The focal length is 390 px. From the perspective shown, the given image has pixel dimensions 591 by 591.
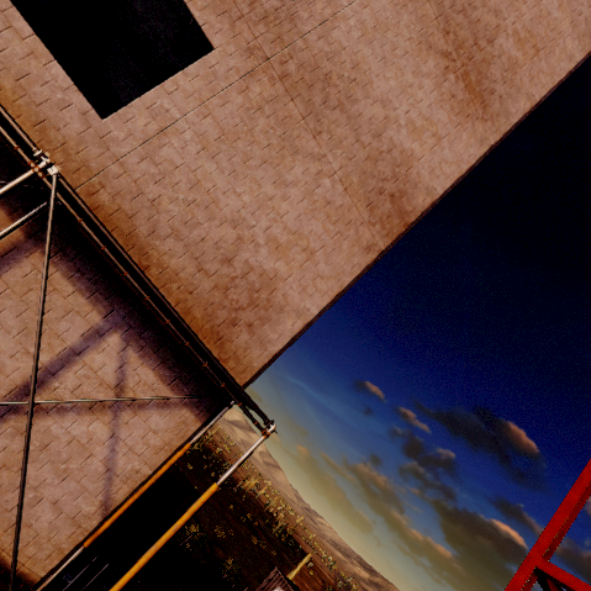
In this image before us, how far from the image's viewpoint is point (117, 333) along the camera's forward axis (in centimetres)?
581

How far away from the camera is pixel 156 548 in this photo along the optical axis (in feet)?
14.4

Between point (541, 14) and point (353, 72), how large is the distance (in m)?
5.94

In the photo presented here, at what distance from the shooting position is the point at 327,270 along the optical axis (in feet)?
25.0

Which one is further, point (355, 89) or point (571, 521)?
point (571, 521)

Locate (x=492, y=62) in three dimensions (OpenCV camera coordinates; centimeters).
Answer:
(437, -518, 969)

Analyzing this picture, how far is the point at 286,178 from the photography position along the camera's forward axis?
720cm

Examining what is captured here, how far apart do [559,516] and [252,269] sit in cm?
1225

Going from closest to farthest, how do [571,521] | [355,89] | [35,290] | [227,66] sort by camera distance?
[35,290], [227,66], [355,89], [571,521]

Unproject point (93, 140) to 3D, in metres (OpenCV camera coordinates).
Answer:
(-2.94, -2.23, 5.70)

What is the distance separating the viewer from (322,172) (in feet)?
24.8

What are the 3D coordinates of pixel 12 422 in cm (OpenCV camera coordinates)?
(-397, 178, 513)

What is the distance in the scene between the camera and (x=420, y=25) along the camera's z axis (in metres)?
8.65

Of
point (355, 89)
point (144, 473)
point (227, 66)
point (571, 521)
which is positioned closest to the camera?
point (144, 473)

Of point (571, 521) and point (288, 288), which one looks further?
point (571, 521)

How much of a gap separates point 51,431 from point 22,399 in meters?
0.61

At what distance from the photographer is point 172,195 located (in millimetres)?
6227

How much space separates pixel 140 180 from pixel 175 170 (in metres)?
0.58

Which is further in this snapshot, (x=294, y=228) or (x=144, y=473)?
(x=294, y=228)

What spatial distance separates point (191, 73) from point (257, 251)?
292 cm

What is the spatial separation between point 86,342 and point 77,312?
0.46 meters

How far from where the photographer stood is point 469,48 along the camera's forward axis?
9323 mm

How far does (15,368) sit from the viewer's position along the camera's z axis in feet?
16.9
